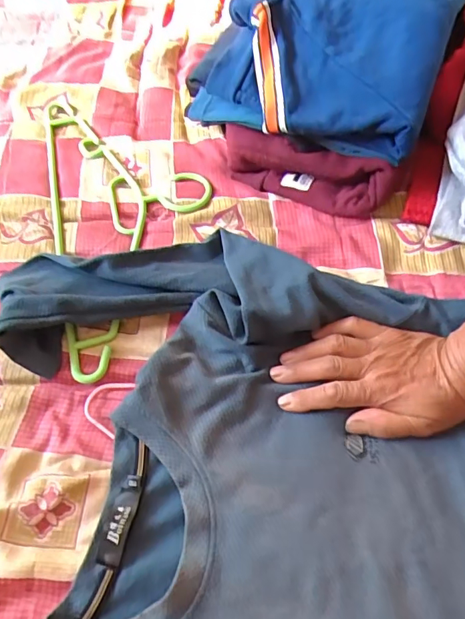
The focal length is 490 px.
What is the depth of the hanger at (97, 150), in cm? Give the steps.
Edges: (73, 108), (75, 381)
True size ≈ 29.4 cm
Size in pixels = √((75 - 73)² + (381 - 108)²) = 273 px
Distance from the camera = focal length × true size / size in pixels = 490 × 29.4 / 273 = 52.8 cm
